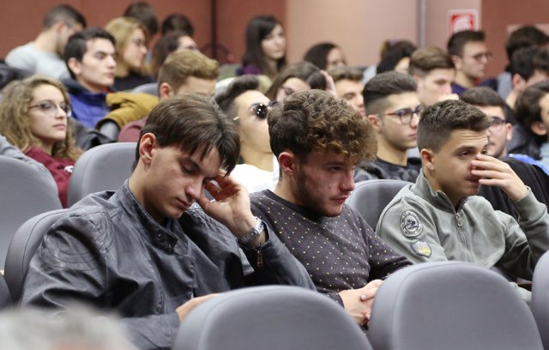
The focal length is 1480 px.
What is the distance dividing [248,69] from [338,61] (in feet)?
2.22

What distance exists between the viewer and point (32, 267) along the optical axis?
2972mm

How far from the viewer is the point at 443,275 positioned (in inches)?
118

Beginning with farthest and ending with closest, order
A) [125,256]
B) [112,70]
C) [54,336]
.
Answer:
[112,70] → [125,256] → [54,336]

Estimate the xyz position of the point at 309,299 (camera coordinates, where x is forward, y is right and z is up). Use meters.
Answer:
(2.58, 0.06, -0.22)

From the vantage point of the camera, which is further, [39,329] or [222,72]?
[222,72]

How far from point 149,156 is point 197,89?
4313 millimetres

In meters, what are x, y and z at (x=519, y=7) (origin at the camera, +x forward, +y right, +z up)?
(13.75, 2.27, 1.55)

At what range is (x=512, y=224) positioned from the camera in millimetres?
5048

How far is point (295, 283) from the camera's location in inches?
135

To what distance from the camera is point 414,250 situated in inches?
174

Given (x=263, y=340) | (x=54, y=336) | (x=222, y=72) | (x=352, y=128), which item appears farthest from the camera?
(x=222, y=72)

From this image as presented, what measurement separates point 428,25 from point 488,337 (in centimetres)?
1055

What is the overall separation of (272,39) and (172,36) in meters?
1.01

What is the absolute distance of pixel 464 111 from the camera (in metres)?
4.83

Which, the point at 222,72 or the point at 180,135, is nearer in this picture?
the point at 180,135

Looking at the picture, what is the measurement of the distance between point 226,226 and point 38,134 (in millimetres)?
3298

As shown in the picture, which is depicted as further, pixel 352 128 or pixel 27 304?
pixel 352 128

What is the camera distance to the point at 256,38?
11745mm

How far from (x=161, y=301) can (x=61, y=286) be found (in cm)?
31

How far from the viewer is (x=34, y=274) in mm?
2947

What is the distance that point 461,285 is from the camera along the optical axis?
3.03 meters

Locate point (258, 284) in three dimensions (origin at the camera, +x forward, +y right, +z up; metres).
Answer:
(3.61, -0.04, -0.27)
